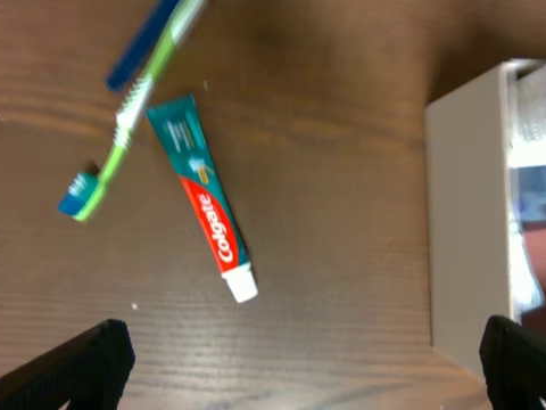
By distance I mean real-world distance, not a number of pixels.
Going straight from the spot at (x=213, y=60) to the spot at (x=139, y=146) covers 3.2in.
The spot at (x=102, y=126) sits 10.3in from the camera.
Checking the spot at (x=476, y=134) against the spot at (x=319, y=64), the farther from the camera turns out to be the spot at (x=319, y=64).
